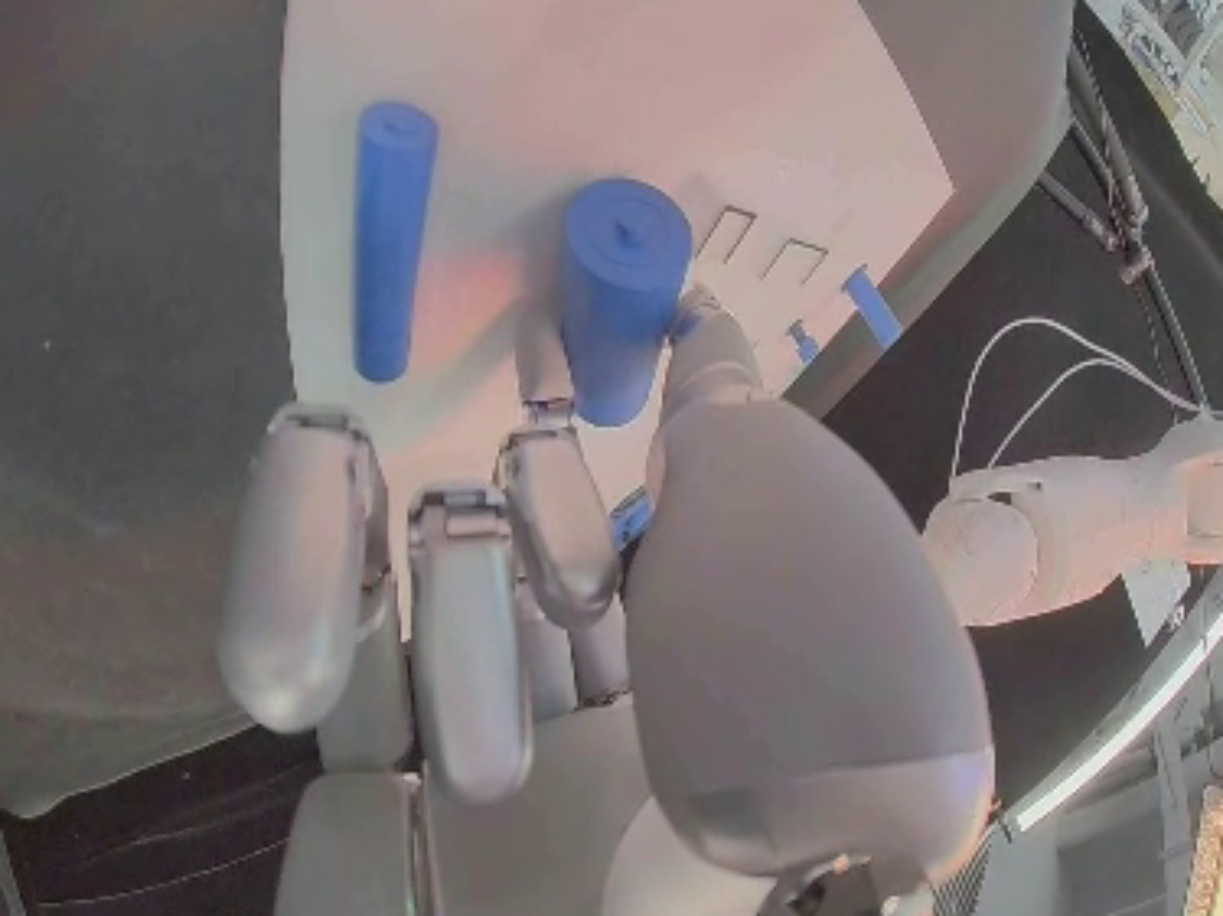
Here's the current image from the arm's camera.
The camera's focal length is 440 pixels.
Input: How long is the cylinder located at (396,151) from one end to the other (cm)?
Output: approximately 4.9 centimetres
